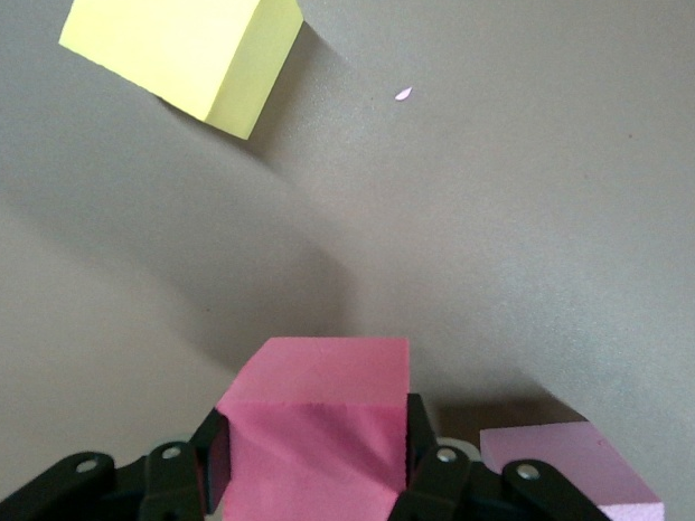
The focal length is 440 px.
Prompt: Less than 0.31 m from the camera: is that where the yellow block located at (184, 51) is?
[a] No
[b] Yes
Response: [b]

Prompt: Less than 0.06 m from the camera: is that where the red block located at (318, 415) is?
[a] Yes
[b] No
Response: [b]

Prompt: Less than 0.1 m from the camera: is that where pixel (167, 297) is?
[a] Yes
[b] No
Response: [b]

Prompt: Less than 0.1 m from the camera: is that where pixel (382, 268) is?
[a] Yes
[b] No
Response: [b]

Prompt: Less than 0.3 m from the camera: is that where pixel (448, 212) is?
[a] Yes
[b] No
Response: [a]

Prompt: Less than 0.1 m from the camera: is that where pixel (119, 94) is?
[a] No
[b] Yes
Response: [a]

